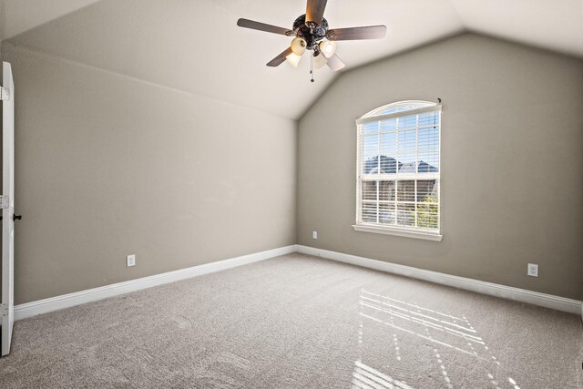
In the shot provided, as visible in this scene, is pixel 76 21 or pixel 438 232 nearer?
pixel 76 21

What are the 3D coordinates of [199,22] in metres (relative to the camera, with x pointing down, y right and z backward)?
(-1.69, -0.90, -2.82)

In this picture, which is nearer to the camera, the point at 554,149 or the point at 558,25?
the point at 558,25

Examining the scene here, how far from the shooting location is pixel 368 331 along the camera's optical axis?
2.32 m

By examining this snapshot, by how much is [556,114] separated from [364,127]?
208 cm

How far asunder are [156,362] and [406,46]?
4.13m

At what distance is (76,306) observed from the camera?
107 inches

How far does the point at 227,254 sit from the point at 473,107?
3.57m

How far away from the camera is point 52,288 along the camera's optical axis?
2.64m

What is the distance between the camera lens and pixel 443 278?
345cm

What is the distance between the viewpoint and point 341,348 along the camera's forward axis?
2057mm

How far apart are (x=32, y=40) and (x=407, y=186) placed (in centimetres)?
415

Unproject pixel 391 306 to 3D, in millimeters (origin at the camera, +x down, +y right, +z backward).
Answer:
(1093, 973, -2807)

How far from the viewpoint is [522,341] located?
216cm

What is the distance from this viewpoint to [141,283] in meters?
3.20

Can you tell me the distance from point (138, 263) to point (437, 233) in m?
3.51

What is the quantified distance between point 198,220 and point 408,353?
9.14 ft

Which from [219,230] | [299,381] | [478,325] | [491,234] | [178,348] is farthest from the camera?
[219,230]

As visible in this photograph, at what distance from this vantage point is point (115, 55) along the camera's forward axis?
282cm

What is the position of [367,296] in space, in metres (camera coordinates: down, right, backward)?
(1.09, 0.81, -3.06)

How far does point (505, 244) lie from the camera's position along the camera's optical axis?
3031mm

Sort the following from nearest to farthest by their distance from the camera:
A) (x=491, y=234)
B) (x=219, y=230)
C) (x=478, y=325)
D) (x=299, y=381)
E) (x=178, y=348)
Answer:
(x=299, y=381)
(x=178, y=348)
(x=478, y=325)
(x=491, y=234)
(x=219, y=230)
